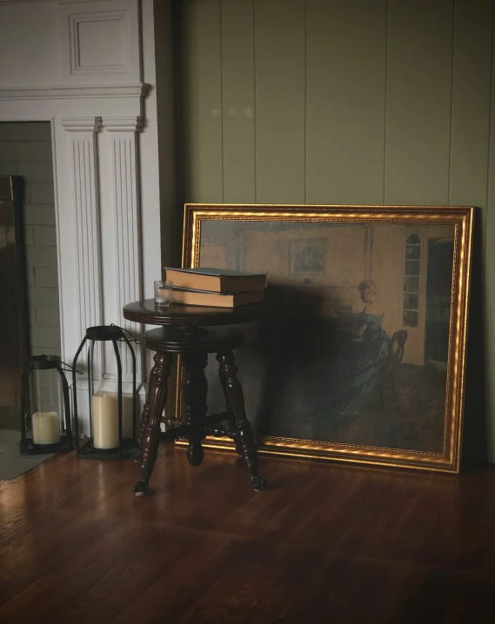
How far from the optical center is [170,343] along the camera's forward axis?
3.04 meters

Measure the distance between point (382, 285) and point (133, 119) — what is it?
4.28ft

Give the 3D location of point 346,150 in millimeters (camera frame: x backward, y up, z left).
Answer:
(-3422, 691, -425)

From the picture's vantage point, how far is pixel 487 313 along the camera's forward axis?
11.0ft

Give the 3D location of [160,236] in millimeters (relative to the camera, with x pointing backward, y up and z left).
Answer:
(-3602, 339, 392)

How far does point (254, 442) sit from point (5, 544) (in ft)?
3.34

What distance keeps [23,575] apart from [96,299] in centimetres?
150

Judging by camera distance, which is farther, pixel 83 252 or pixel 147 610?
pixel 83 252

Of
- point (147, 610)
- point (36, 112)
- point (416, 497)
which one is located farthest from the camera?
point (36, 112)

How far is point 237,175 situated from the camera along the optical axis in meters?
3.61

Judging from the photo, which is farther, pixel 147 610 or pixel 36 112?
pixel 36 112

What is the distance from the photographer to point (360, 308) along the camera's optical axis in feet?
11.2

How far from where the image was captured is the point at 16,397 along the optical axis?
3910 millimetres

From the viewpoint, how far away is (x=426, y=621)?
2.20 metres

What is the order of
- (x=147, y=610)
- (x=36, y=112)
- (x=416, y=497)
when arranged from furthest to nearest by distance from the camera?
1. (x=36, y=112)
2. (x=416, y=497)
3. (x=147, y=610)

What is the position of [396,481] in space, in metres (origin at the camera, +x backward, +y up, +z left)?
(-3.22, -0.69, -0.60)

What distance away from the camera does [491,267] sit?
331 centimetres

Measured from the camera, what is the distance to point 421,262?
3330 millimetres

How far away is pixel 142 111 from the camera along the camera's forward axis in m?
3.51

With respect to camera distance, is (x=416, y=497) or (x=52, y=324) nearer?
(x=416, y=497)

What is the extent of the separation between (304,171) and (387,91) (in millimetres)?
484

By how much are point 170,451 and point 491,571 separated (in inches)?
62.6

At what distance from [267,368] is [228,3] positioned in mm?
1608
